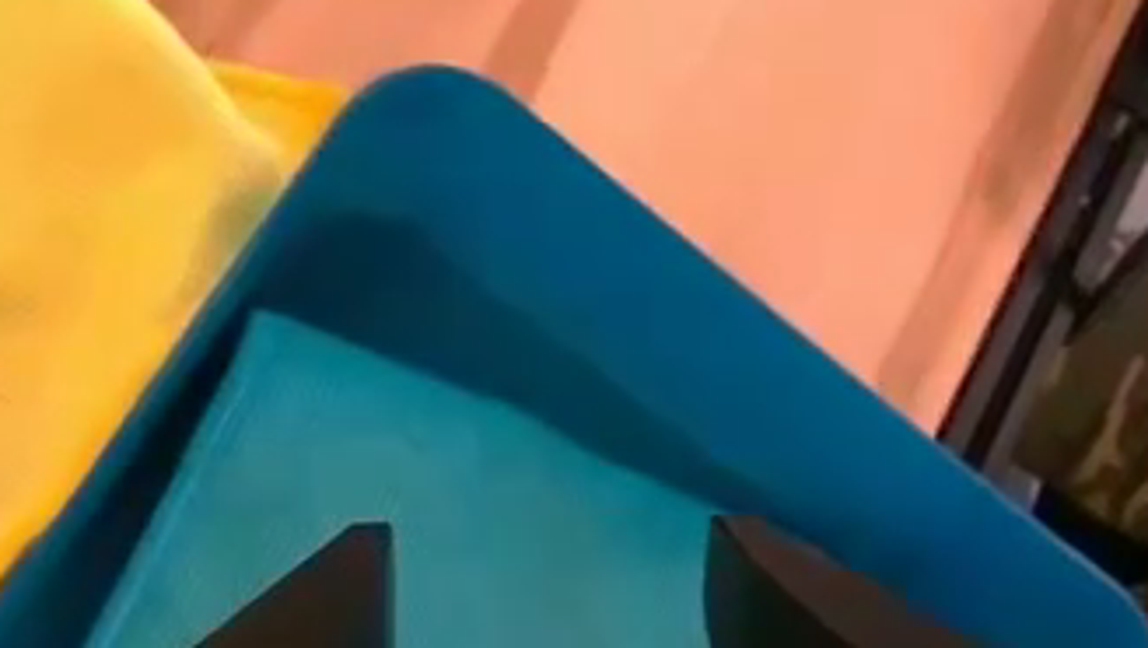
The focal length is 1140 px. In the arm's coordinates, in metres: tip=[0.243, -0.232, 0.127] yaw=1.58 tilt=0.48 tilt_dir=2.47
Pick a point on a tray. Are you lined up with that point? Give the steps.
Tray: at (502, 187)
Where the gripper would land: (303, 479)
Error right in the picture ≈ 0.028 m
Error up in the picture ≈ 0.054 m
Picture right, in the arm's axes = (cos(yaw), sin(yaw)) = (cos(1.58), sin(1.58)) = (-0.009, 1.000)
Picture up, in the arm's axes = (-sin(yaw), cos(yaw)) = (-1.000, -0.009)
Move = error right × picture right + error up × picture up = 0.028 × (-0.009, 1.000) + 0.054 × (-1.000, -0.009) = (-0.054, 0.028) m
Target = tip + move = (0.243, -0.232) + (-0.054, 0.028) = (0.189, -0.204) m
Distance to move = √((-0.054)² + 0.028²) = 0.061 m
Lined up (within 0.02 m)? 0.061 ≥ 0.02, so no
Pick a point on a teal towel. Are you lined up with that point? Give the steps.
Teal towel: at (467, 646)
Where the gripper would land: (303, 479)
Error right in the picture ≈ 0.035 m
Error up in the picture ≈ -0.035 m
Picture right, in the arm's axes = (cos(yaw), sin(yaw)) = (cos(1.58), sin(1.58)) = (-0.009, 1.000)
Picture up, in the arm's axes = (-sin(yaw), cos(yaw)) = (-1.000, -0.009)
Move = error right × picture right + error up × picture up = 0.035 × (-0.009, 1.000) + (-0.035) × (-1.000, -0.009) = (0.035, 0.035) m
Target = tip + move = (0.243, -0.232) + (0.035, 0.035) = (0.278, -0.197) m
Distance to move = √(0.035² + 0.035²) = 0.049 m
Lined up (within 0.02 m)? 0.049 ≥ 0.02, so no
